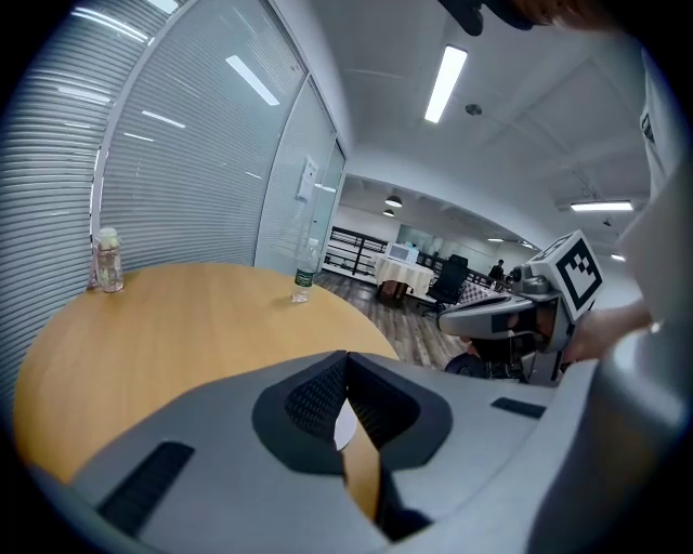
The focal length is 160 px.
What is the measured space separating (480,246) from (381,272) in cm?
346.3

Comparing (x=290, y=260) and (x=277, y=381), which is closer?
(x=277, y=381)

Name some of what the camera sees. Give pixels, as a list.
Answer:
- plate [343,427]

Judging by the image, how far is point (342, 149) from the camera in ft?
7.95

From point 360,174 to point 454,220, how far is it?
2.71 m

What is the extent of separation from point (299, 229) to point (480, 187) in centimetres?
353.9

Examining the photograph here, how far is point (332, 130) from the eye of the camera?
1823 mm

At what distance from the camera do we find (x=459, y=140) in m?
2.31

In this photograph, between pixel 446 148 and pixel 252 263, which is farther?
pixel 446 148

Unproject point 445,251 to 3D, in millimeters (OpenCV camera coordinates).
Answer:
(2623, -629, 3916)

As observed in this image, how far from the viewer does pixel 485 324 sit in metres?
0.13

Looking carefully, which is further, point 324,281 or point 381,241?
point 381,241

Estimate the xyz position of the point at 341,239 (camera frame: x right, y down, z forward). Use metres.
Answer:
(-0.114, -0.829, 3.731)

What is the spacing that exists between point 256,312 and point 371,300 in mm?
2400

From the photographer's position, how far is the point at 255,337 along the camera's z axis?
1.147 ft

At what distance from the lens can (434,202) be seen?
3.69 meters

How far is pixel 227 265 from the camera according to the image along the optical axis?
0.68m

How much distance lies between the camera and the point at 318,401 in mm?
78
